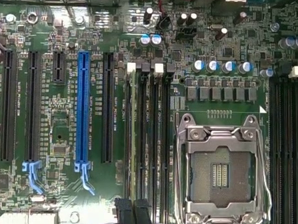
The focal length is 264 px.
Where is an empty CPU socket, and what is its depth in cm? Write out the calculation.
Position in the image: (221, 169)
Edges: (184, 176), (264, 172)
Size in the image = sqrt((264 - 184)^2 + (176 - 172)^2) = 80 px
Physical size ≈ 7.0 cm
Distance from the camera = focal length * physical size / size in the image = 264 * 7.0 / 80 = 23.1 cm
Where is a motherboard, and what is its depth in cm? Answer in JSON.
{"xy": [55, 119], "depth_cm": 22.0}
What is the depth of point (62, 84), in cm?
22.1
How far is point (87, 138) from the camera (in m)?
0.22
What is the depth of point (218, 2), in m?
0.21
